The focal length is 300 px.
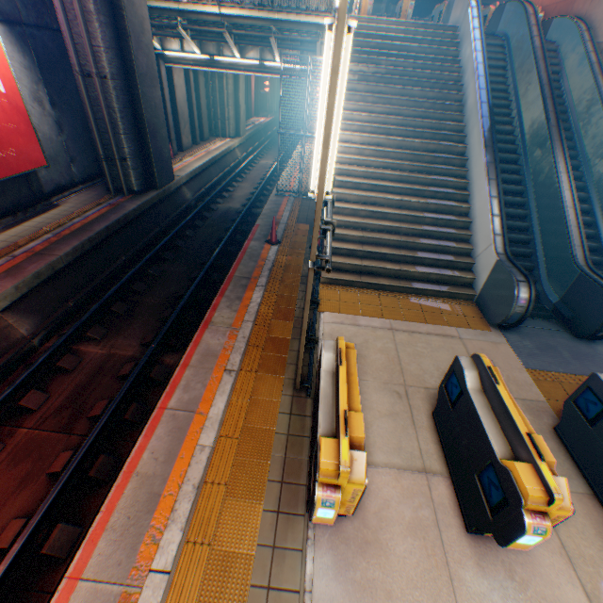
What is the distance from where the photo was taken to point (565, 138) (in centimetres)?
1005

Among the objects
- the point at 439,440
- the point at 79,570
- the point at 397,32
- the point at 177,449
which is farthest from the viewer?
the point at 397,32

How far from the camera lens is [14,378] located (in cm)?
632

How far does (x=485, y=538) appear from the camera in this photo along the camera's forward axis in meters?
3.65

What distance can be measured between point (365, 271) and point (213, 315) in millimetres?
4019

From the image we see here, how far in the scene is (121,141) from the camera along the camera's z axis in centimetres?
1097

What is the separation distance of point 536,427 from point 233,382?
5.10 m

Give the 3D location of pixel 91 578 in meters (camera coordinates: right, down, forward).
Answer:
(-2.17, 2.86, 3.12)

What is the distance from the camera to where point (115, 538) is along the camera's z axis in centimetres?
339

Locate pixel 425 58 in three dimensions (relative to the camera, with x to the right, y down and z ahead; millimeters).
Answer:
(4289, -8399, 10438)

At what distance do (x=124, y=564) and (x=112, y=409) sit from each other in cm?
295

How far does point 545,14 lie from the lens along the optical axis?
12852mm

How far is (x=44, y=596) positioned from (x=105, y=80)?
13.0m

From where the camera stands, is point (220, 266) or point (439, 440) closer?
point (439, 440)

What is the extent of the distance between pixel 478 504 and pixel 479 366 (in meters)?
1.66

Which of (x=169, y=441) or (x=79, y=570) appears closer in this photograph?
(x=79, y=570)

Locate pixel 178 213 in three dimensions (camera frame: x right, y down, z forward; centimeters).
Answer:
(-549, -394, 1347)

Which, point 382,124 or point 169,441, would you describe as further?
point 382,124

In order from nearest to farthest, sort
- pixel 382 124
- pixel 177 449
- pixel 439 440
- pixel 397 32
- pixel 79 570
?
1. pixel 79 570
2. pixel 177 449
3. pixel 439 440
4. pixel 382 124
5. pixel 397 32

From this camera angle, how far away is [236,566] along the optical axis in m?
3.27

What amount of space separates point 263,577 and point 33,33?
15051 mm

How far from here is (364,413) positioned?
4.90 metres

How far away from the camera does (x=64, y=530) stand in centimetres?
427
